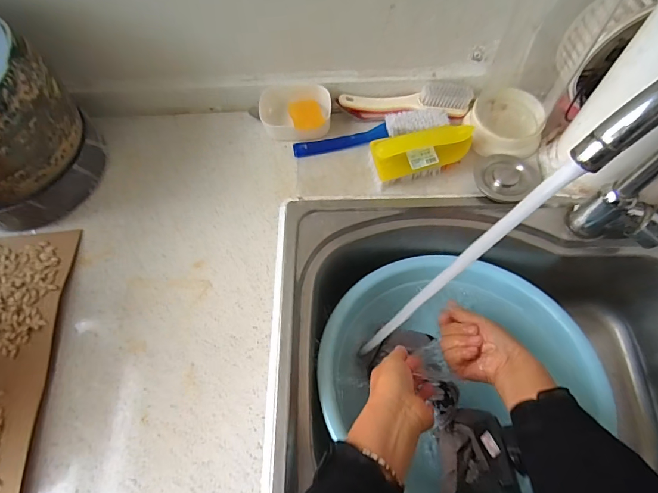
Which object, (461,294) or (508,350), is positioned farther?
(461,294)

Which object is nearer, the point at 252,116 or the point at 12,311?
the point at 12,311

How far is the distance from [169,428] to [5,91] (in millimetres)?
418

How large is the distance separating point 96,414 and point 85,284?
0.548ft

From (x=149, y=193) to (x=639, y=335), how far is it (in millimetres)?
767

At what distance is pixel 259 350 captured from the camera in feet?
1.548

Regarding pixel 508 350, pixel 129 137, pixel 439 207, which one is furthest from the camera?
pixel 129 137

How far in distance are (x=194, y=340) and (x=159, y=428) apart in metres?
0.101

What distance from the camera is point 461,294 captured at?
24.27 inches

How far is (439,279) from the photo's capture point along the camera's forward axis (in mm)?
408

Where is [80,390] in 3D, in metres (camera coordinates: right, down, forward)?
(-0.293, 0.170, 0.459)

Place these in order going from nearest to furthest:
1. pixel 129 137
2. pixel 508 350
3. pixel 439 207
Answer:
pixel 508 350 < pixel 439 207 < pixel 129 137

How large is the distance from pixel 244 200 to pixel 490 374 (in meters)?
0.397

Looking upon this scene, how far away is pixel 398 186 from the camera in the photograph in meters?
0.560

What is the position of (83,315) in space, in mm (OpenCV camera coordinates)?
(-311, 88, 494)

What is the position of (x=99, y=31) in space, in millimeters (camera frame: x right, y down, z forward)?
(-411, -385, 697)

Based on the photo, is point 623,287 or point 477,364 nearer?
point 477,364

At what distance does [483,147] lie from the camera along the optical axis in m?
0.569

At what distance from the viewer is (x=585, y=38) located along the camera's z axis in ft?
1.565

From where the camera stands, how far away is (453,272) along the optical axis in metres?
0.393

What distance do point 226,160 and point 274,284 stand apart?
0.722 feet

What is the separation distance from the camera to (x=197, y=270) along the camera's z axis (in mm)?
520

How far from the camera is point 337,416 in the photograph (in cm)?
47.0
